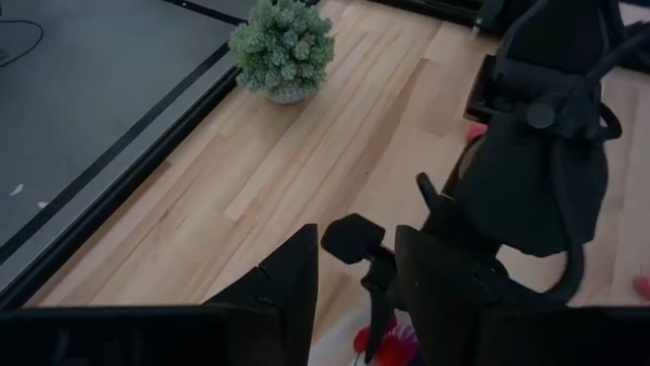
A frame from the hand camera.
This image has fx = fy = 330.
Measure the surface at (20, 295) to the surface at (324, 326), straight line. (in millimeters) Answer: 346 mm.
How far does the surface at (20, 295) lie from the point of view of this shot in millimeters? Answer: 369 mm.
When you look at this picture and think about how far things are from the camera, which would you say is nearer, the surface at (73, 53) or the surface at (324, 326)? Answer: The surface at (324, 326).
